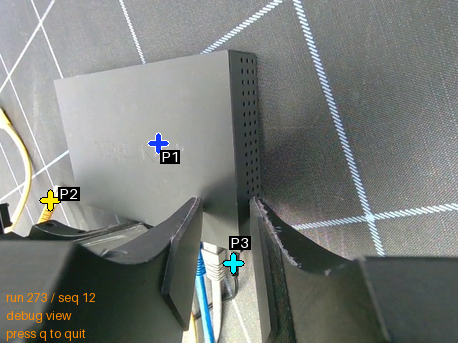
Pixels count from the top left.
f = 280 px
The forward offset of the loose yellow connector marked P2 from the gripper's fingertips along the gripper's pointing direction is eighty-seven millimetres.
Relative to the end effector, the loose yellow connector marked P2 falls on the left.
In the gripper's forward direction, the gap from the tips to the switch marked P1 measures thirty-three millimetres.
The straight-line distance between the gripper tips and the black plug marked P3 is fifty millimetres.
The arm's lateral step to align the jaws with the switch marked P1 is thirty-eight millimetres to the left.
